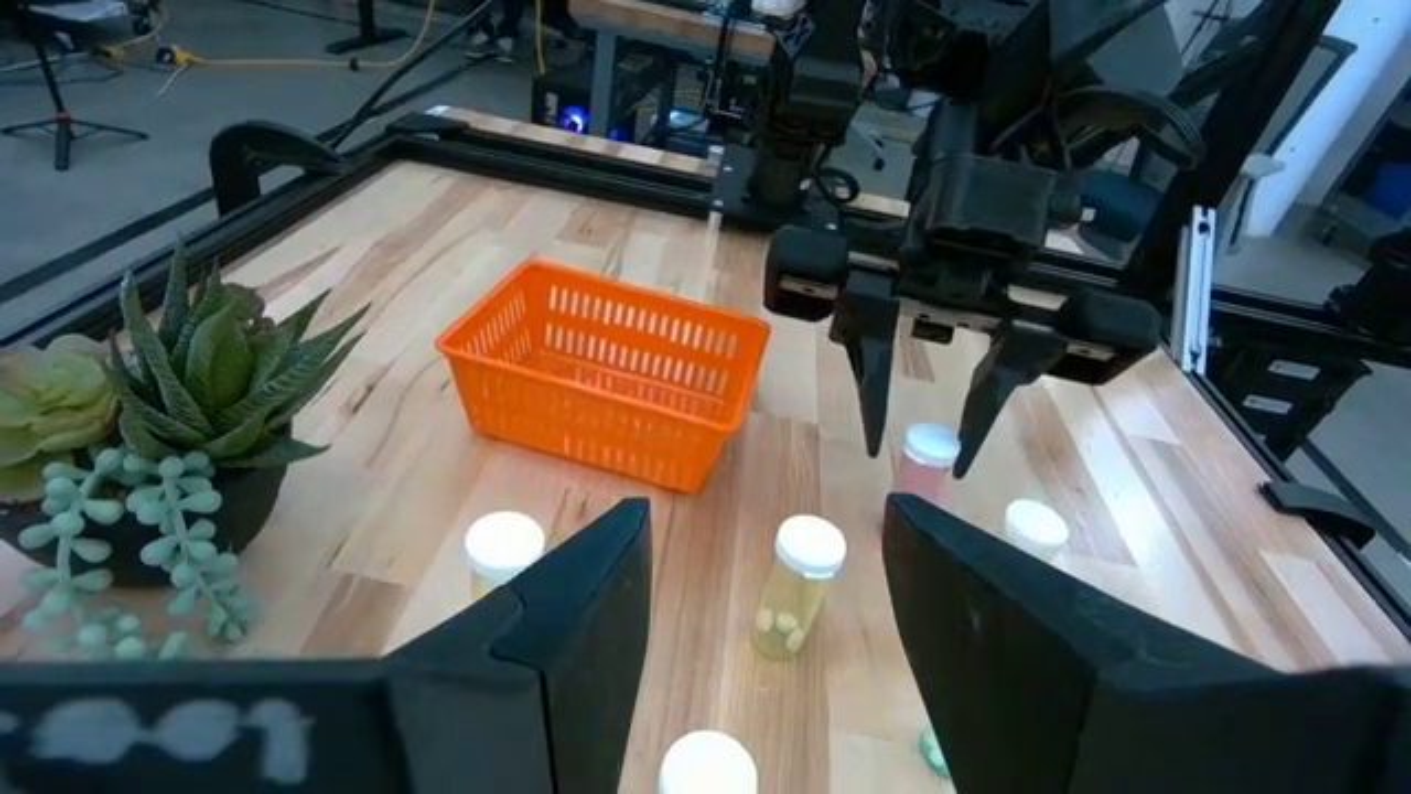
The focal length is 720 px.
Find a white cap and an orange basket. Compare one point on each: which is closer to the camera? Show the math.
White cap: at (810, 543), depth ≈ 27.0 cm
Orange basket: at (600, 395), depth ≈ 33.2 cm
Depths: 27.0 < 33.2
Answer: white cap
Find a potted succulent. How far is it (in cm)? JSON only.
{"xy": [148, 444], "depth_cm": 23.2}
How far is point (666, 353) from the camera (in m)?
0.432
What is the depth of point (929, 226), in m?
0.322
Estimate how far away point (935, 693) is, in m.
0.087
